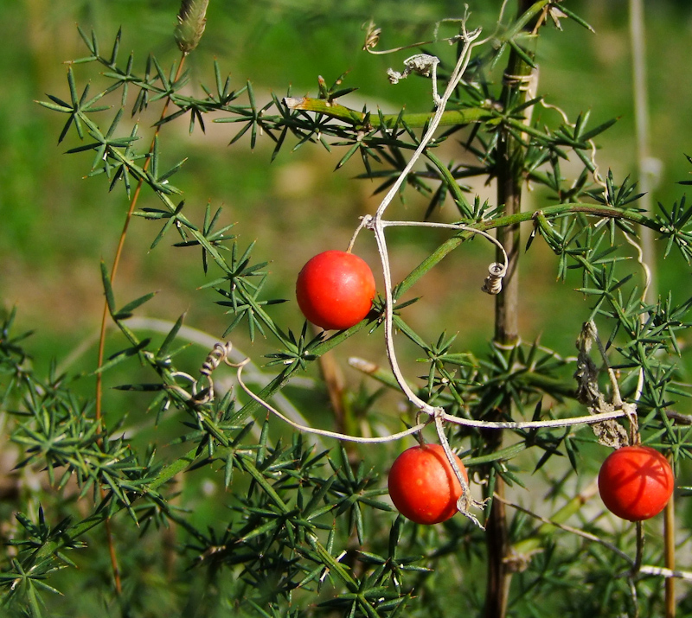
From the lens, the green branch seen at (x=384, y=117) is about 14.7 cm away.
The depth at the brown twig seen at (x=104, y=325) is 15.2 cm.
The camera is separated from the dried white tendril seen at (x=419, y=69) by 14.4 cm.
The estimated depth of the round red fruit seen at (x=335, y=289) from the camera is 13.4 cm.
